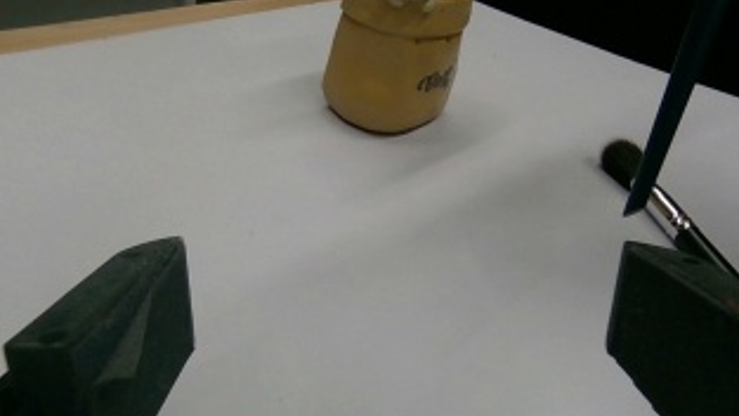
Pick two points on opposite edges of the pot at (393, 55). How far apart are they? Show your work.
Physical size ≈ 7.2 cm
Edges: (337, 28), (457, 58)
Size in pixels = sqrt((457 - 337)^2 + (58 - 28)^2) = 124 px
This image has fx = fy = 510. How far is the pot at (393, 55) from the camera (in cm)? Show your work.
Distance from the camera = focal length * physical size / size in pixels = 510 * 7.2 / 124 = 29.6 cm
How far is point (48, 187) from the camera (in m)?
0.239
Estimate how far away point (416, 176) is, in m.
0.284
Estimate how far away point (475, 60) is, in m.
0.432
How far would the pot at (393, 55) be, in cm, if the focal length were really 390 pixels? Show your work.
Distance from the camera = focal length * physical size / size in pixels = 390 * 7.2 / 124 = 22.6 cm
